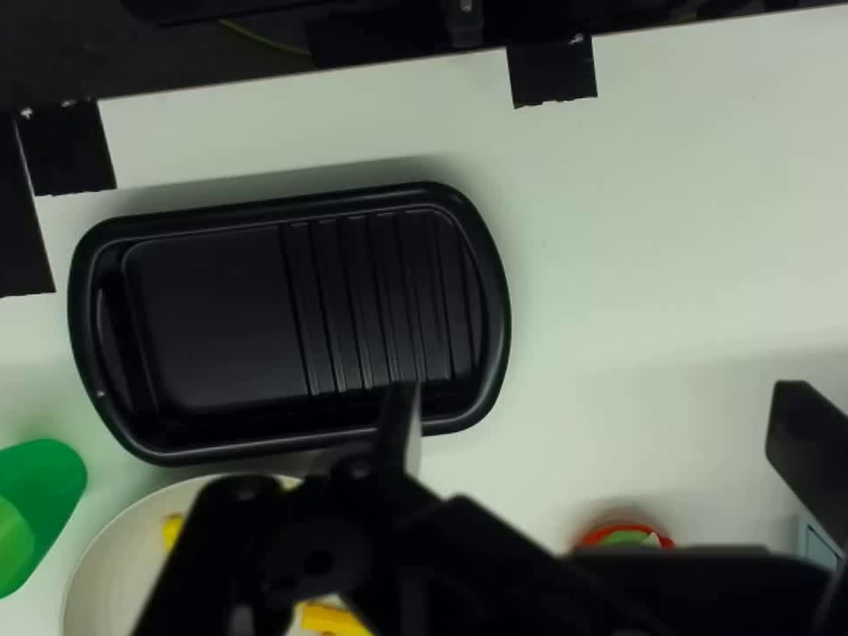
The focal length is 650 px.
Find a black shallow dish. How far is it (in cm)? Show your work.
Position in the image: (261, 307)
Opposite edges: (74, 350), (508, 299)
Span in the image = √((508 - 74)² + (350 - 299)²) = 437 px
Physical span ≈ 25.6 cm
Distance = focal length · physical span / span in the image = 650 · 25.6 / 437 = 38.1 cm
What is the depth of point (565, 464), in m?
0.44
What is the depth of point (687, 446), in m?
0.44
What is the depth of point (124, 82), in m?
1.00
